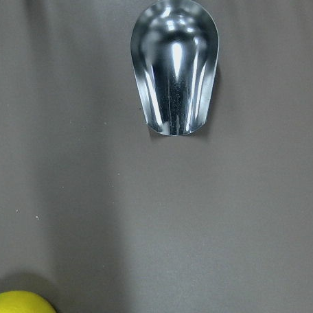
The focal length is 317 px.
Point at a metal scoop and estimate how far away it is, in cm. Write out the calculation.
Pixel: (176, 72)
Edges: (132, 59), (217, 59)
Size in pixels = 217 − 132 = 85 px
Physical size ≈ 9.4 cm
Distance = focal length × physical size / size in pixels = 317 × 9.4 / 85 = 35.1 cm
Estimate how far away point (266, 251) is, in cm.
37.0
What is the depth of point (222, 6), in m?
0.381
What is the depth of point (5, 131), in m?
0.396
